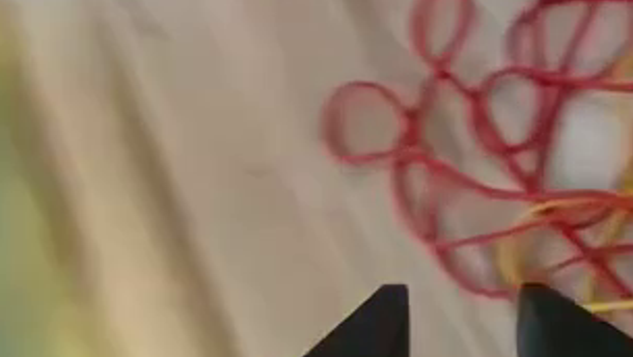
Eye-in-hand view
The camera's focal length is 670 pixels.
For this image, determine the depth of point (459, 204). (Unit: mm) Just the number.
186
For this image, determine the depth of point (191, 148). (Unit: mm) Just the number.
248
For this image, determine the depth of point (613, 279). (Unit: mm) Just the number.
159
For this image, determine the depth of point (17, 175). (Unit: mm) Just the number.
285
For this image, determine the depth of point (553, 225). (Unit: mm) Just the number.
170
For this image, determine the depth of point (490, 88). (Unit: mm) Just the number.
187
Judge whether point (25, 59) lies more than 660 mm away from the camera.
nope
